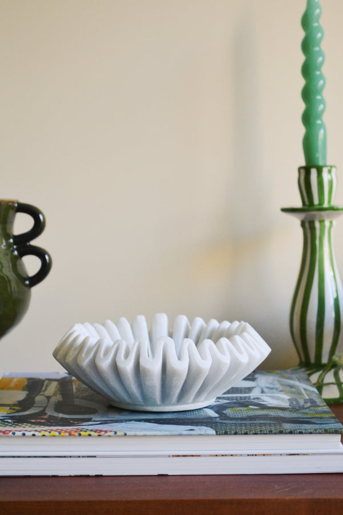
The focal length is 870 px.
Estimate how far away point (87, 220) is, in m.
1.110
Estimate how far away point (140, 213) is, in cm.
111.3
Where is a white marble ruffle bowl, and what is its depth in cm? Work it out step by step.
Pixel: (160, 361)
Opposite edges: (58, 361), (263, 359)
Span in the image = sqrt((263 - 58)^2 + (361 - 359)^2) = 205 px
Physical span: about 18.6 cm
Distance from the camera = focal length * physical span / span in the image = 870 * 18.6 / 205 = 78.9 cm
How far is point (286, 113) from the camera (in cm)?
110.9
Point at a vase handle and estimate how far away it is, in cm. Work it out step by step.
Pixel: (32, 249)
Opposite edges: (27, 204), (38, 282)
Span in the image = sqrt((38 - 27)^2 + (282 - 204)^2) = 79 px
Physical span: about 8.4 cm
Distance from the camera = focal length * physical span / span in the image = 870 * 8.4 / 79 = 92.5 cm
